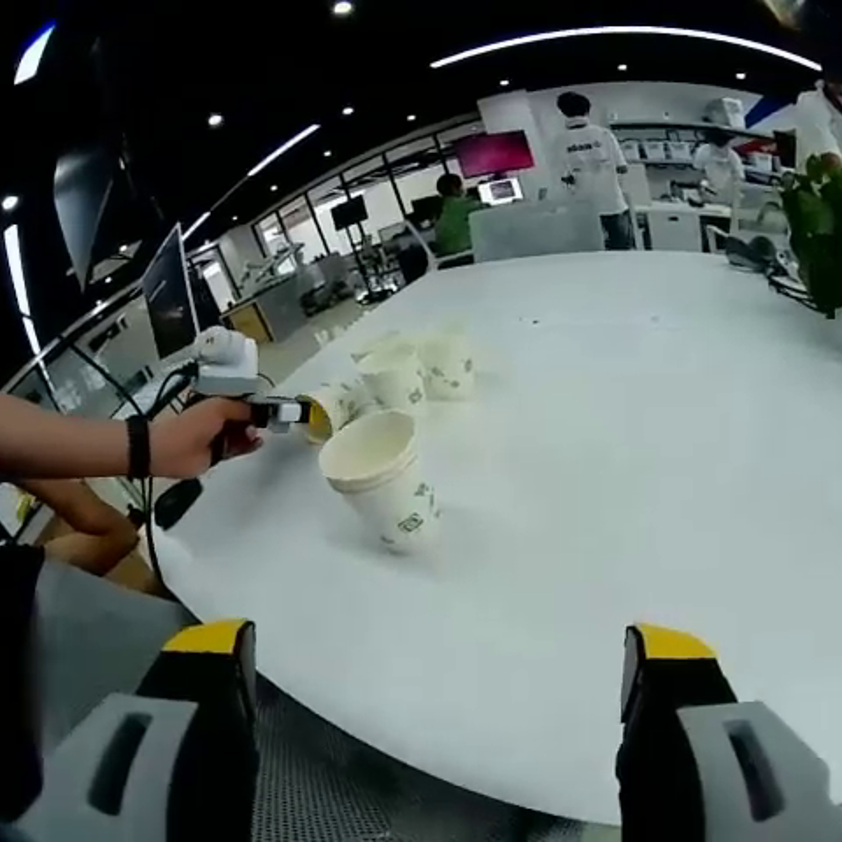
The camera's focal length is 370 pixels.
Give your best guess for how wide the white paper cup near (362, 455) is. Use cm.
5.7 centimetres
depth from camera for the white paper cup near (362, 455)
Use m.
0.267 metres
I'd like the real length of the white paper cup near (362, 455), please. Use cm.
10.7 centimetres
